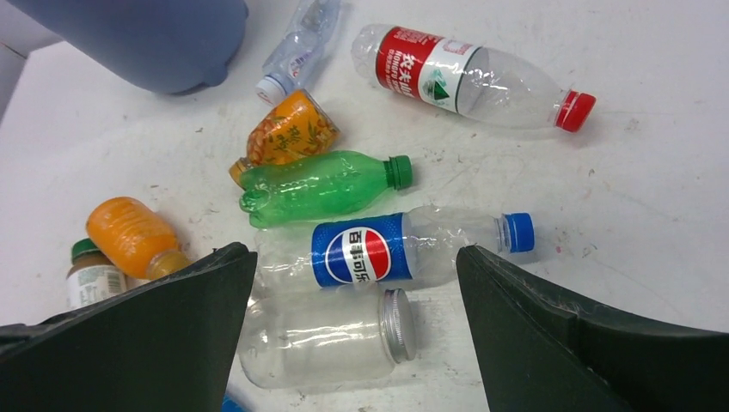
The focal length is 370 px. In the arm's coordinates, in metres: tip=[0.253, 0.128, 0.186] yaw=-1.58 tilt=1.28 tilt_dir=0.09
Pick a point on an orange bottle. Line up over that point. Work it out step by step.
Orange bottle: at (135, 238)
Going straight down, the gripper lands at: (429, 307)
Error right in the image ~ -0.284 m
Error up in the image ~ 0.074 m
Image right, in the arm's axes = (cos(yaw), sin(yaw)) = (cos(-1.58), sin(-1.58)) = (-0.009, -1.000)
Image up, in the arm's axes = (-sin(yaw), cos(yaw)) = (1.000, -0.009)
Move = error right * image right + error up * image up = -0.284 * (-0.009, -1.000) + 0.074 * (1.000, -0.009) = (0.077, 0.283) m
Goal = tip + move = (0.253, 0.128) + (0.077, 0.283) = (0.330, 0.411) m
Length of the move = sqrt(0.077**2 + 0.283**2) = 0.293 m
Lined up before moving (within 0.02 m)? 0.293 >= 0.02, so no
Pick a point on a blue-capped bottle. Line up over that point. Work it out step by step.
Blue-capped bottle: at (398, 246)
Going straight down, the gripper lands at: (429, 307)
Error right in the image ~ -0.011 m
Error up in the image ~ 0.039 m
Image right, in the arm's axes = (cos(yaw), sin(yaw)) = (cos(-1.58), sin(-1.58)) = (-0.009, -1.000)
Image up, in the arm's axes = (-sin(yaw), cos(yaw)) = (1.000, -0.009)
Move = error right * image right + error up * image up = -0.011 * (-0.009, -1.000) + 0.039 * (1.000, -0.009) = (0.039, 0.011) m
Goal = tip + move = (0.253, 0.128) + (0.039, 0.011) = (0.292, 0.139) m
Length of the move = sqrt(0.039**2 + 0.011**2) = 0.041 m
Lined up before moving (within 0.02 m)? 0.041 >= 0.02, so no
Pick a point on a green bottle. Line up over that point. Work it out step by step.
Green bottle: at (325, 186)
Going straight down, the gripper lands at: (429, 307)
Error right in the image ~ -0.077 m
Error up in the image ~ 0.102 m
Image right, in the arm's axes = (cos(yaw), sin(yaw)) = (cos(-1.58), sin(-1.58)) = (-0.009, -1.000)
Image up, in the arm's axes = (-sin(yaw), cos(yaw)) = (1.000, -0.009)
Move = error right * image right + error up * image up = -0.077 * (-0.009, -1.000) + 0.102 * (1.000, -0.009) = (0.103, 0.076) m
Goal = tip + move = (0.253, 0.128) + (0.103, 0.076) = (0.356, 0.204) m
Length of the move = sqrt(0.103**2 + 0.076**2) = 0.128 m
Lined up before moving (within 0.02 m)? 0.128 >= 0.02, so no
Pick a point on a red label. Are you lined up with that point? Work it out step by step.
Red label: at (408, 45)
Going straight down, the gripper lands at: (429, 307)
Error right in the image ~ 0.008 m (as if seen from straight overhead; perspective puts the point's pixel left of the landing spot)
Error up in the image ~ 0.229 m
Image right, in the arm's axes = (cos(yaw), sin(yaw)) = (cos(-1.58), sin(-1.58)) = (-0.009, -1.000)
Image up, in the arm's axes = (-sin(yaw), cos(yaw)) = (1.000, -0.009)
Move = error right * image right + error up * image up = 0.008 * (-0.009, -1.000) + 0.229 * (1.000, -0.009) = (0.229, -0.010) m
Goal = tip + move = (0.253, 0.128) + (0.229, -0.010) = (0.482, 0.118) m
Length of the move = sqrt(0.229**2 + (-0.010)**2) = 0.229 m
Lined up (within 0.02 m)? 0.229 >= 0.02, so no
